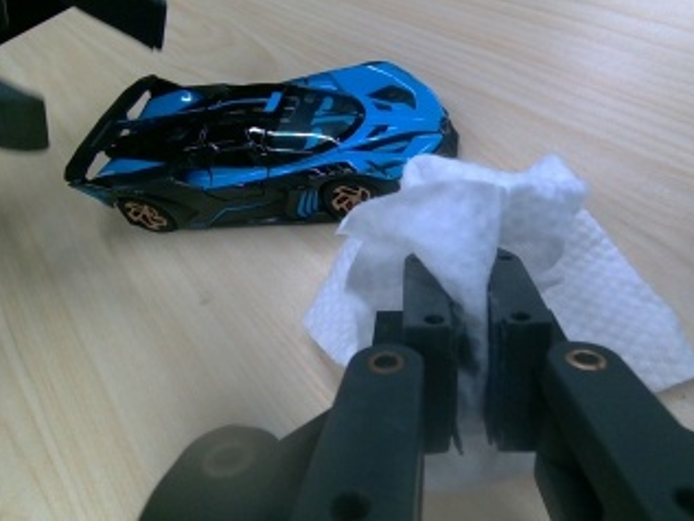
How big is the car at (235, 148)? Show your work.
Actual size ≈ 15.5 cm
Endpoints: (72, 158), (456, 135)
Apparent size = √((456 − 72)² + (158 − 135)²) = 385 px
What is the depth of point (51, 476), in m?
0.141
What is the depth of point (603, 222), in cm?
15.3
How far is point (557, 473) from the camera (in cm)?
6.8
